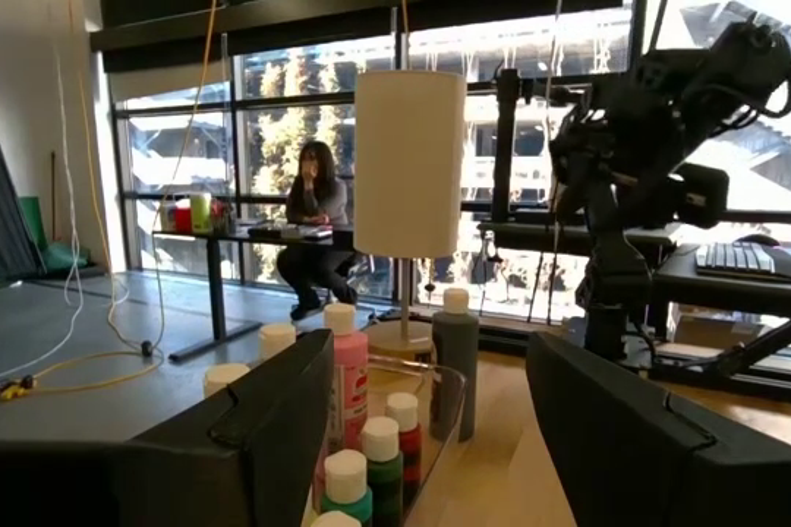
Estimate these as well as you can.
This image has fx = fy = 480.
Q1. If the gripper sweeps from the far left of the camera view to the far right, does it pass the grey bottle at (454,322) after or before passing its current position?
1) after
2) before
A1. 1)

Q2. If an editor dragged the two together until they overlapped, respecting occlusion by depth, which of the white cap at (346,463) or the grey bottle at (454,322) would stay fully visible?
1) the grey bottle
2) the white cap
A2. 2)

Q3. Which fits the blank to make this true, closer to or farther from: 'the grey bottle at (454,322) is ___ the camera than the white cap at (346,463)'?
1) closer to
2) farther from
A3. 2)

